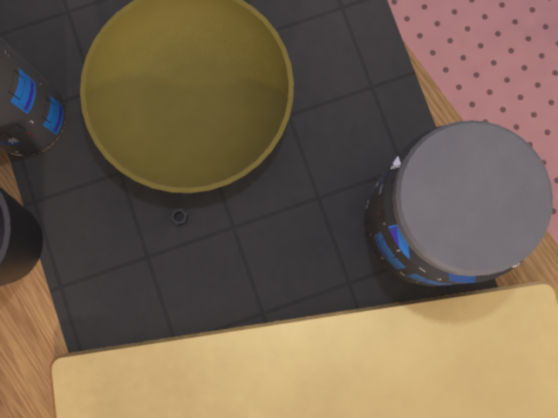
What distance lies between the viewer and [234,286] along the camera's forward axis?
0.448 m

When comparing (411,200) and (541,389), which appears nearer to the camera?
(411,200)

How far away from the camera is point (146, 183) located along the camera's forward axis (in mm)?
421

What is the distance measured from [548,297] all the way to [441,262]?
133 mm

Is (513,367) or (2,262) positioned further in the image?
(513,367)

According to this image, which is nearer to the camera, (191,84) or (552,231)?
(191,84)

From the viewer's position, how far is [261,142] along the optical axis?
44.1 centimetres

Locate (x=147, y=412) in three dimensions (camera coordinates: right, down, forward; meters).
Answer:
(-0.080, 0.124, 0.426)

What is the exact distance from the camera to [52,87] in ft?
1.457

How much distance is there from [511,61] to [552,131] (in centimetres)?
15.7

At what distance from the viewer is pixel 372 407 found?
1.398 ft

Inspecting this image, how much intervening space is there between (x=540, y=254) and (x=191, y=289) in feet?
0.737

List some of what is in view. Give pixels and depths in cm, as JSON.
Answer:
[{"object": "jar", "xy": [459, 205], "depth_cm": 34.1}]

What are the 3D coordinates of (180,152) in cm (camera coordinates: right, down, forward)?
(-6.4, -3.6, 45.5)

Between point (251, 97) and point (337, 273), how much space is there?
127 millimetres

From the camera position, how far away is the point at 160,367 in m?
0.430

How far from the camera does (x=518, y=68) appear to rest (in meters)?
1.356

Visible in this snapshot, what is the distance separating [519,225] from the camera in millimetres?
340
